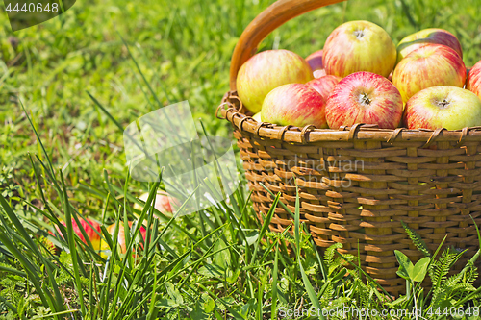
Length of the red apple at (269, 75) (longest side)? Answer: ~70 millimetres
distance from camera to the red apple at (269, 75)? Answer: ~512 millimetres
